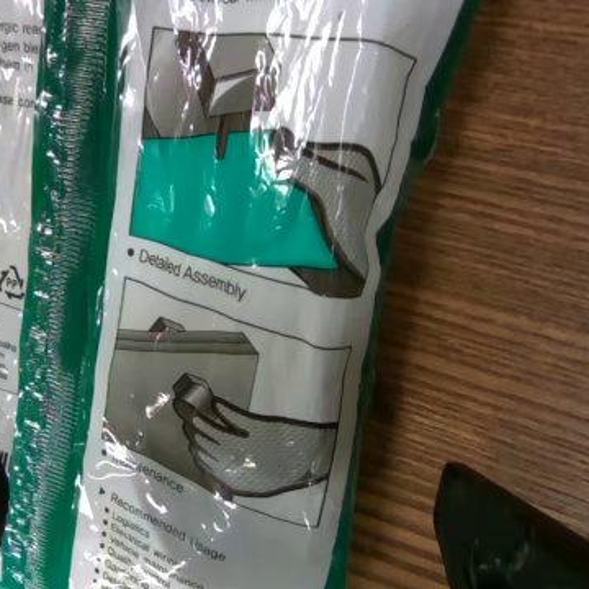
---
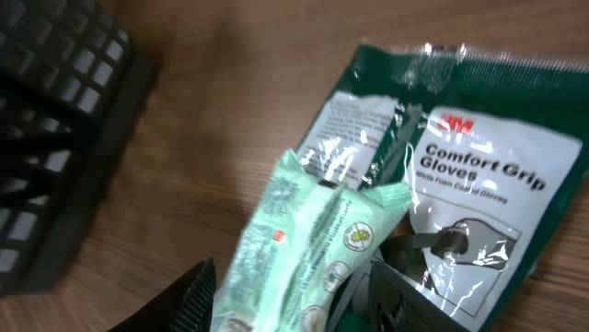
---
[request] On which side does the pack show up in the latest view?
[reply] right
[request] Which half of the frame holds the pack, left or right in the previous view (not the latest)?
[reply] left
